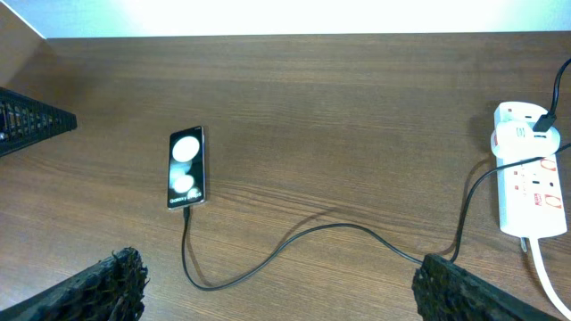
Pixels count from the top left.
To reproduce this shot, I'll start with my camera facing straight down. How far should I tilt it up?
31 degrees.
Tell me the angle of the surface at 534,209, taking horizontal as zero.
5 degrees.
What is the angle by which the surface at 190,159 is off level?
2 degrees.
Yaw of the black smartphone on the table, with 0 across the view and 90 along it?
81 degrees.
